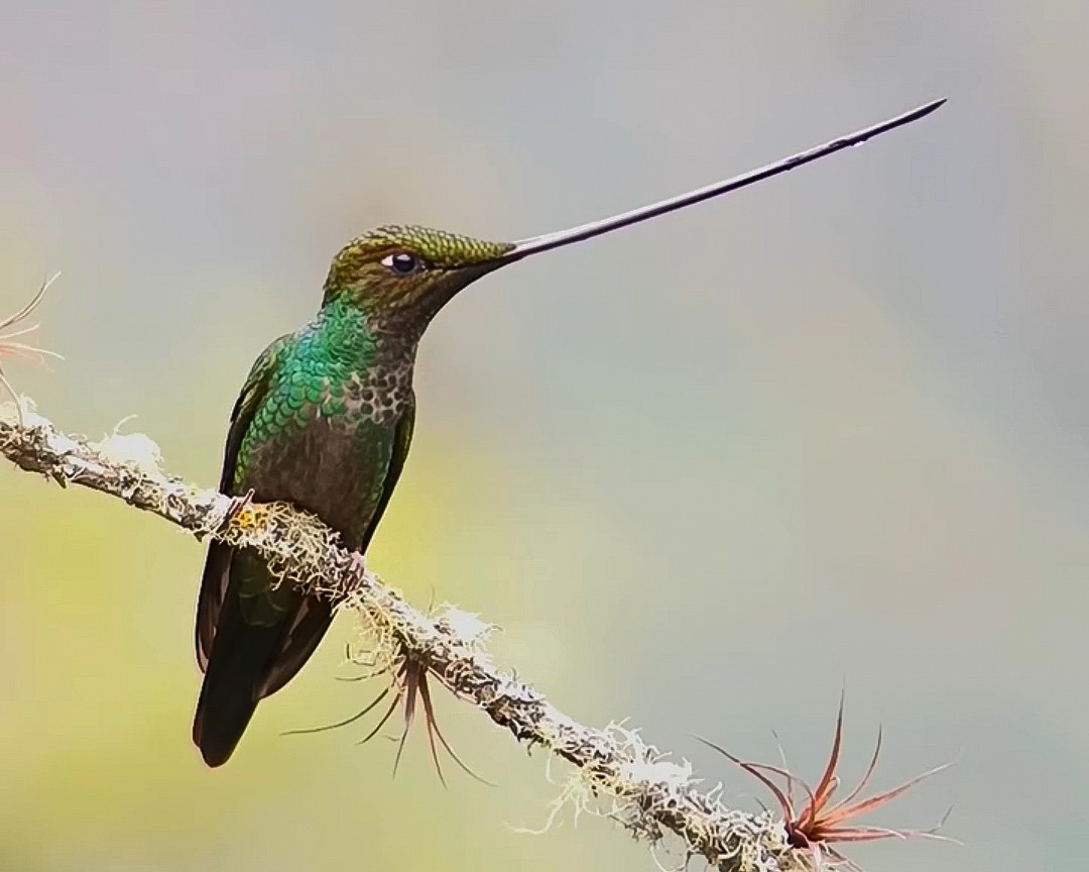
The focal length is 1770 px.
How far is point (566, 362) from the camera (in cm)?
44.3
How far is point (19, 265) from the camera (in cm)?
41.4
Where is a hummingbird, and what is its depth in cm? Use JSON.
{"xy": [351, 433], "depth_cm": 34.9}
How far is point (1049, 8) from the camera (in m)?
0.453
